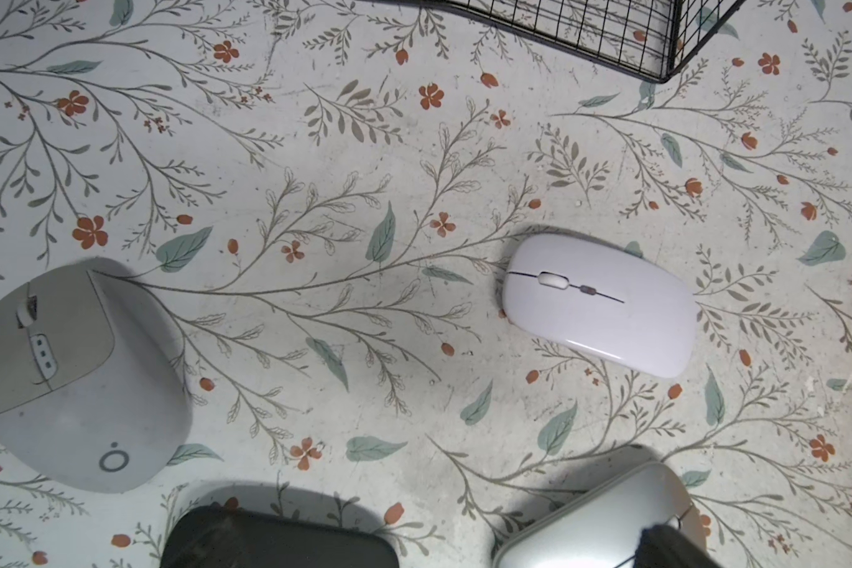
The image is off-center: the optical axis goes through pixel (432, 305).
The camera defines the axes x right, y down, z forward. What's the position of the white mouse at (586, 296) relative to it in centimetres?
(7.9, -0.6, 21.9)
